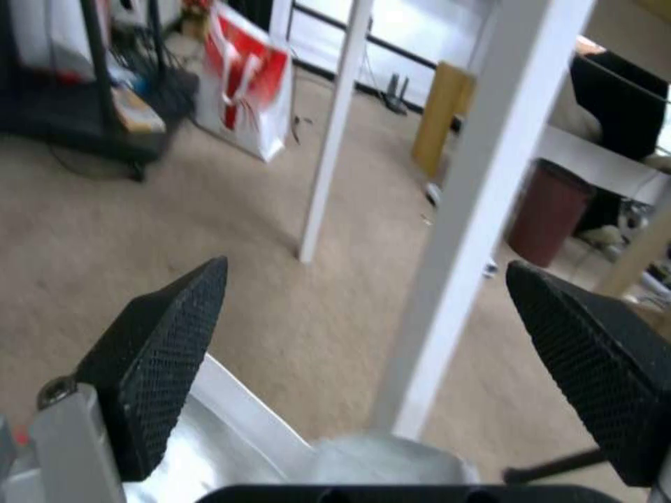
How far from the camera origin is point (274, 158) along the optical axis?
1.28 m

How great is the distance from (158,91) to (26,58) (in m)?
0.34

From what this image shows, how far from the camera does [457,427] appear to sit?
632mm

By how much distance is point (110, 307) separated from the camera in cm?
58.8

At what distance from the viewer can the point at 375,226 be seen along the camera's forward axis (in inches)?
45.62

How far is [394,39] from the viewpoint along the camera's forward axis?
2.81m

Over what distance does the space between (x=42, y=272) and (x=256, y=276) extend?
0.38 meters

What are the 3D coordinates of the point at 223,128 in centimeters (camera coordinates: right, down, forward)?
(-39.7, -34.5, 120.7)

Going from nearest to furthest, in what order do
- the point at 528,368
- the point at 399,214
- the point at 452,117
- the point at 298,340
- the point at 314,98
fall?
the point at 298,340
the point at 528,368
the point at 399,214
the point at 452,117
the point at 314,98

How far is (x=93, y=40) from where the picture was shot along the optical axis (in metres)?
0.78

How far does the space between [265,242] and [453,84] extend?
4.169 feet

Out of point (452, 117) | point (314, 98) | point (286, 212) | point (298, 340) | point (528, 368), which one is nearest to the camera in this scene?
point (298, 340)

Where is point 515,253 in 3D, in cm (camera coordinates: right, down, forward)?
(77.1, -1.1, 144.0)

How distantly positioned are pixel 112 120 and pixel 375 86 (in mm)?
2431

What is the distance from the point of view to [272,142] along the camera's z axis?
1256 millimetres

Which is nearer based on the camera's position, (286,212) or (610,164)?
(286,212)

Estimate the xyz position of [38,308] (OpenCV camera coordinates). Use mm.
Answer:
(-475, 61, 542)

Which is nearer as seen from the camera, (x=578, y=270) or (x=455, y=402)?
(x=455, y=402)

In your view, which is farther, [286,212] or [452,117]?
[452,117]

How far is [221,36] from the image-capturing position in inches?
44.05

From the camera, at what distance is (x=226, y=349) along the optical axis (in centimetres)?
60.0

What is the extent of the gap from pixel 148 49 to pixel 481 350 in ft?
4.94

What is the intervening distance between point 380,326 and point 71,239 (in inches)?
25.73
